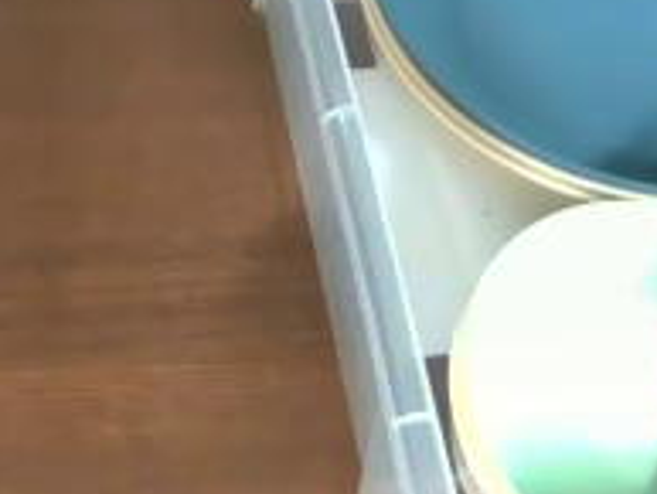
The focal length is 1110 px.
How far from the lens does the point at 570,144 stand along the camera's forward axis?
42.4 cm

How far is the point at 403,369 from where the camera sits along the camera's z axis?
0.850 feet

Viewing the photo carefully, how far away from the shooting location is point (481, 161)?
44.5 centimetres

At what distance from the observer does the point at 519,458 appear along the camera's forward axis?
0.395 meters

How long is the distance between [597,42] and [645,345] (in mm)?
123

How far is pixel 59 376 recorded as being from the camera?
38.3 centimetres

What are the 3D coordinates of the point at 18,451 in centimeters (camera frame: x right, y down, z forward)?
(-10.5, 6.9, 36.9)

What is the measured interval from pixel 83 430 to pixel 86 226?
7.9 cm

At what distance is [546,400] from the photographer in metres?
0.404

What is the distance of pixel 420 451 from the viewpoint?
0.820 feet

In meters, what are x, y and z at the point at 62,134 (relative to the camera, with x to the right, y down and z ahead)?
(-0.106, -0.044, 0.428)

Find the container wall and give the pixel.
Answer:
(308,127)

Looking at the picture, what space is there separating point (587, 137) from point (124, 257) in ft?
0.583

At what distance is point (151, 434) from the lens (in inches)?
14.92

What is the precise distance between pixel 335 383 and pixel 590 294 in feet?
0.297
